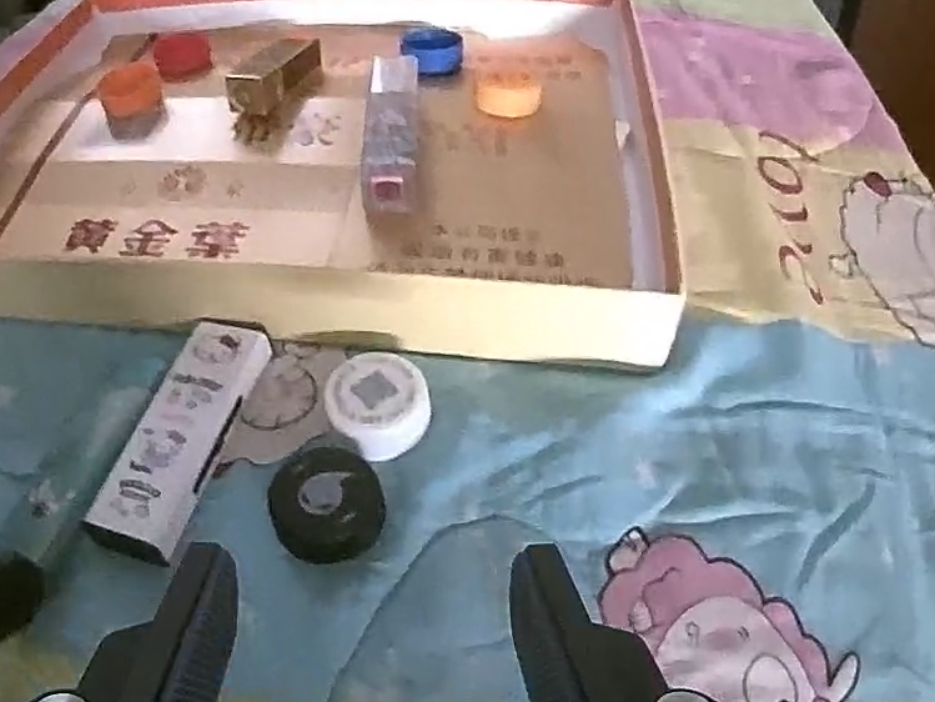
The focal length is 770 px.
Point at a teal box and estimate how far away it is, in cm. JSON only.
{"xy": [70, 484], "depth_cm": 20.5}
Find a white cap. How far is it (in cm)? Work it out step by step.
Position in the image: (378, 402)
Endpoints: (341, 363), (418, 441)
Span in pixels = sqrt((418 - 341)**2 + (441 - 363)**2) = 110 px
Real span ~ 3.2 cm
Depth = focal length * real span / span in pixels = 770 * 3.2 / 110 = 22.4 cm
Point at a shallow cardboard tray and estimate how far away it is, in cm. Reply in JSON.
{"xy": [270, 302], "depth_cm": 23.0}
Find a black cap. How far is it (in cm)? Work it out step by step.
Position in the image: (326, 502)
Endpoints: (302, 449), (349, 559)
Span in pixels = sqrt((349 - 302)**2 + (559 - 449)**2) = 120 px
Real span ~ 3.2 cm
Depth = focal length * real span / span in pixels = 770 * 3.2 / 120 = 20.5 cm
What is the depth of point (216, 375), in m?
0.225
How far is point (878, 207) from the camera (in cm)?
27.2
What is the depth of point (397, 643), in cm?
17.7
